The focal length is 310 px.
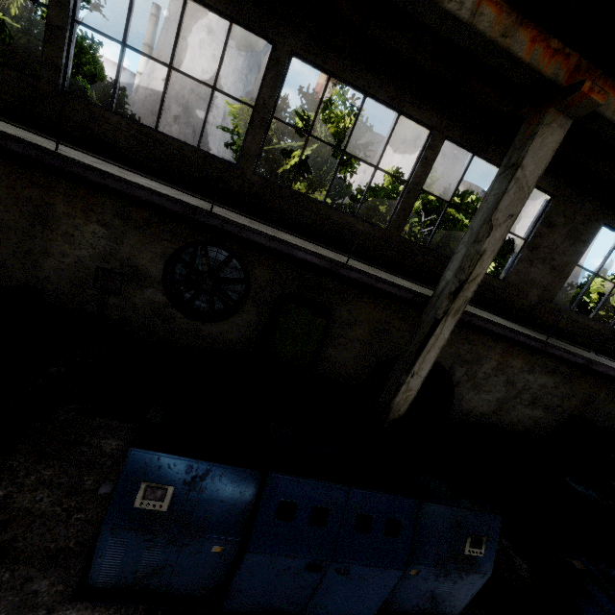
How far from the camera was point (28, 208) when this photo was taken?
272 inches

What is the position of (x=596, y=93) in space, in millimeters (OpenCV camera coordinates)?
(4196, -3107, 4469)

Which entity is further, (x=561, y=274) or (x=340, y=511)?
(x=561, y=274)

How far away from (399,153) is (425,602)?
3301 inches

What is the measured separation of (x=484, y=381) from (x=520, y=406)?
6.77 feet

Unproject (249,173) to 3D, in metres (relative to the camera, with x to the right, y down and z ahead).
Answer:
(-1.38, -3.17, 7.28)

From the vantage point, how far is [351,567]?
373cm

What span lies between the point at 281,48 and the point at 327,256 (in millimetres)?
4732

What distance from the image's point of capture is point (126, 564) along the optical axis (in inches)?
132

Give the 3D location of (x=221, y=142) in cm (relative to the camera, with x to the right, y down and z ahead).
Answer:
(-1795, -3440, 6419)

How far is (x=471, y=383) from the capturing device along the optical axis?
10.4 metres

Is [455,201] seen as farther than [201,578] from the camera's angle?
Yes

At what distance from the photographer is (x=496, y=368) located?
10.3 meters

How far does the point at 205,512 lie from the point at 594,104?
7.64 m

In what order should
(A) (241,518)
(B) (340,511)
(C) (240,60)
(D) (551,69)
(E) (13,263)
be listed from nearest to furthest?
(A) (241,518) → (B) (340,511) → (D) (551,69) → (E) (13,263) → (C) (240,60)

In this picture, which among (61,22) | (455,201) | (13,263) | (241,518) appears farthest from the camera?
(455,201)

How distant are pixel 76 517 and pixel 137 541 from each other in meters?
1.44

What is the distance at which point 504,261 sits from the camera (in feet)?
80.6

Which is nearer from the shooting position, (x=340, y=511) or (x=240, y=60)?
(x=340, y=511)

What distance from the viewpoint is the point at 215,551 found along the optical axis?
3453 millimetres

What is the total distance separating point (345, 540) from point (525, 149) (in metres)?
6.40

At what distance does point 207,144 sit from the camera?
62.4 meters

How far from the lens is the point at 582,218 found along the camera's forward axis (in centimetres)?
884
